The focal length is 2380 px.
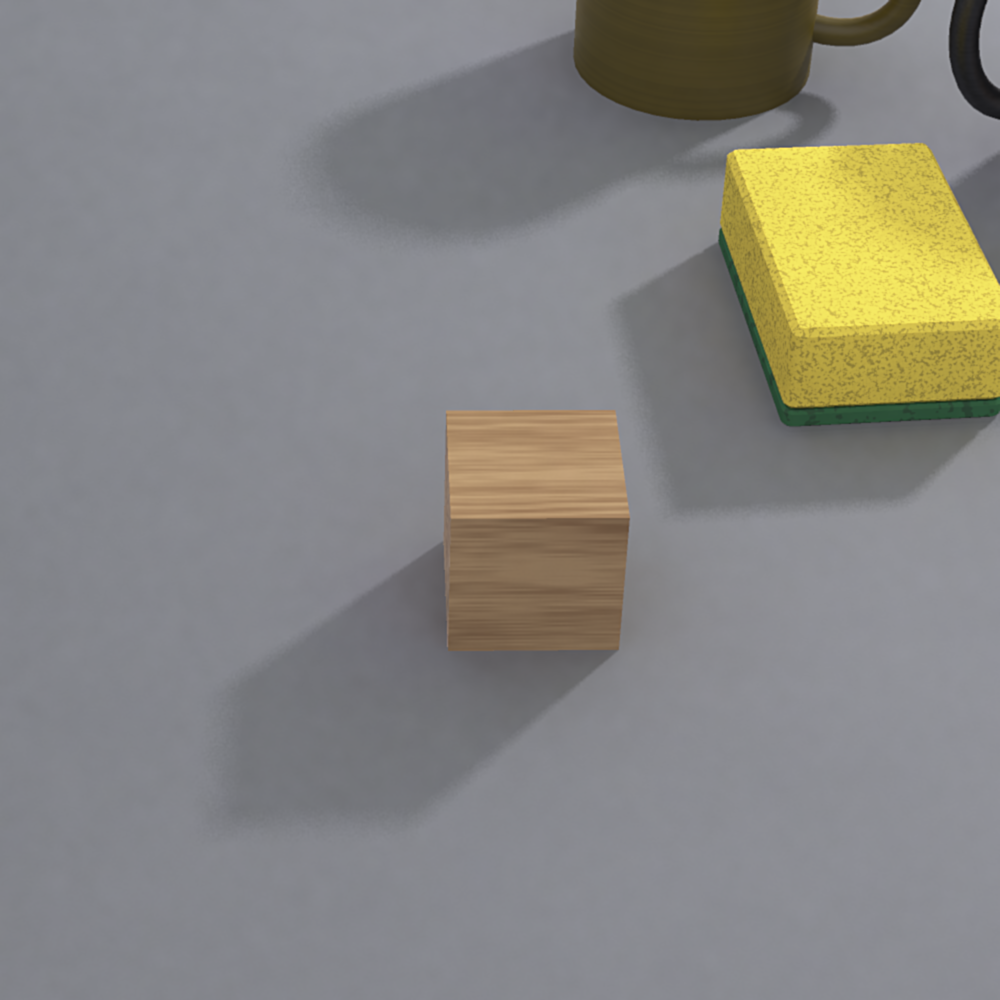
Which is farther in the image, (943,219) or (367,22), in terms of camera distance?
(367,22)

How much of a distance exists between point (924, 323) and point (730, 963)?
220 millimetres

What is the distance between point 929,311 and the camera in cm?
68.4

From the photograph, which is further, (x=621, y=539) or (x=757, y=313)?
(x=757, y=313)

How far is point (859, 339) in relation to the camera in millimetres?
678

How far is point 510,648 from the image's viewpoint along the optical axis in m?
0.618

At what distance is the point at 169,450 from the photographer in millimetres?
679

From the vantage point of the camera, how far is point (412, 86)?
0.845m

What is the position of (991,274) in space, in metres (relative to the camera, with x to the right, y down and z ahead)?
(0.145, -0.066, 0.700)

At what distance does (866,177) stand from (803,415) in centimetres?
9.3

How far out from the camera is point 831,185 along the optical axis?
0.736 metres

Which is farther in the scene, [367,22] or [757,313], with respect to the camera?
[367,22]

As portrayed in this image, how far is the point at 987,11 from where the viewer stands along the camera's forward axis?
0.903 m

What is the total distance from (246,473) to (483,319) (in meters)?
0.103

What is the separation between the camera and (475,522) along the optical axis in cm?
59.0

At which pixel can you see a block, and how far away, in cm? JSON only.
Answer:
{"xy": [534, 530], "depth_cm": 59.3}

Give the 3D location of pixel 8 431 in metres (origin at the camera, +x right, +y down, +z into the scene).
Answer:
(-0.141, -0.020, 0.684)

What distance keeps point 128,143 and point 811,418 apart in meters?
0.264
